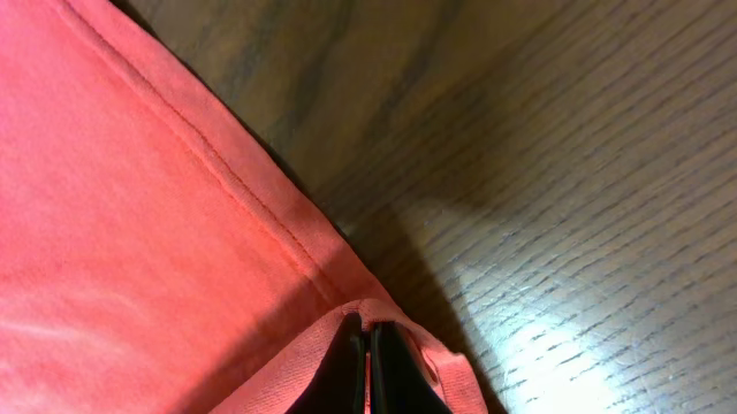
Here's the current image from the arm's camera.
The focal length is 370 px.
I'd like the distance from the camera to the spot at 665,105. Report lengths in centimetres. 9.1 centimetres
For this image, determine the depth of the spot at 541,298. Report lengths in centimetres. 10.8 centimetres
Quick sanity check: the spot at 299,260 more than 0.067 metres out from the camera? yes
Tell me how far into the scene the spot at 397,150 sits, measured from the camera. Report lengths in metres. 0.108 metres
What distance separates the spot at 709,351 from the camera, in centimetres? 10.1 centimetres
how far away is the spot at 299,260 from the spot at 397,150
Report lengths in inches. 1.8 inches
